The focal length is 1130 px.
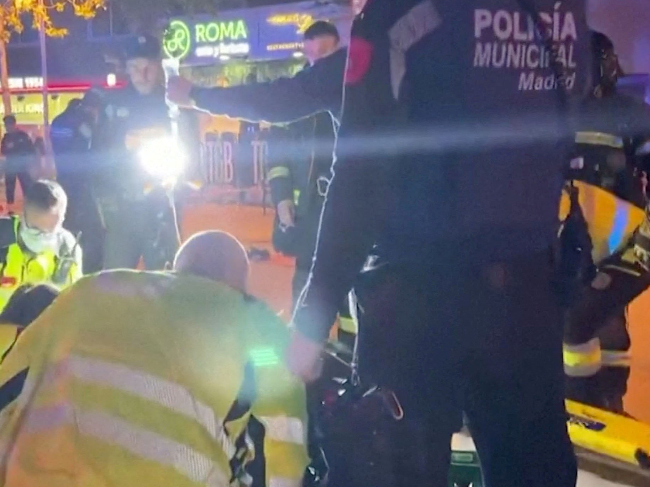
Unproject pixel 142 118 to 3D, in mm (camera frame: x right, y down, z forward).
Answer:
(-1051, -721, 6447)

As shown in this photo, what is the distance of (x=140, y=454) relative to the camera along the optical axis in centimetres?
179

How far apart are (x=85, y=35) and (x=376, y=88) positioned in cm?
3397

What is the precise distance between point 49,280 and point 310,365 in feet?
9.59

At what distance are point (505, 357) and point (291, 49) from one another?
19.8 m

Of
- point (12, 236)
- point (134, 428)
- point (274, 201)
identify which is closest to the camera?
point (134, 428)

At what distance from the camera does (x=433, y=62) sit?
2261 mm

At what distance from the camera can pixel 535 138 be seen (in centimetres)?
238

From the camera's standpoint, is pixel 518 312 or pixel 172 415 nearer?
pixel 172 415

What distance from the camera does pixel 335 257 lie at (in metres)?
2.30

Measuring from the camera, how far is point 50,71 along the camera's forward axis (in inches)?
1384

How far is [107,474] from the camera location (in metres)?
1.76

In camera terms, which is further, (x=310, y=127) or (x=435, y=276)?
(x=310, y=127)

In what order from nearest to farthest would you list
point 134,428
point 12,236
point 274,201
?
point 134,428 → point 12,236 → point 274,201

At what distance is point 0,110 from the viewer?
33.2m

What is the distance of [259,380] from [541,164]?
77 cm

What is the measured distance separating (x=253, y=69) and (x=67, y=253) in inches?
716

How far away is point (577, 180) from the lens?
180 inches

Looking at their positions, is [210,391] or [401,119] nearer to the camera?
[210,391]

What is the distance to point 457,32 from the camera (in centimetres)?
224

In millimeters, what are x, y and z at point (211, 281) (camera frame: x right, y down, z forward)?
(-210, 71, 2083)

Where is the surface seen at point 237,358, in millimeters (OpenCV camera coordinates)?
(-151, 200, 1955)

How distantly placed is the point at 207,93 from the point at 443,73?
1001 mm
